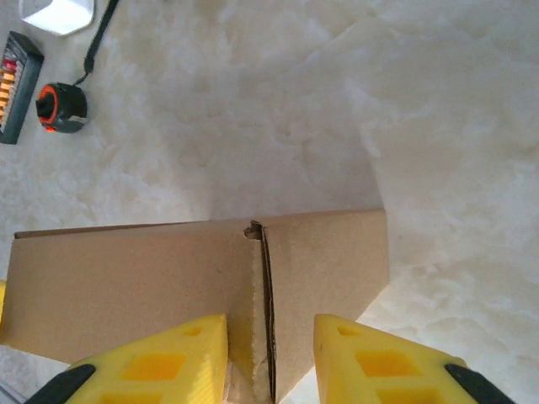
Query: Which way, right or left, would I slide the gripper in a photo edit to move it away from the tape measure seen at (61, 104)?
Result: right
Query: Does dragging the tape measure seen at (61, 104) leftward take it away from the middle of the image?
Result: yes
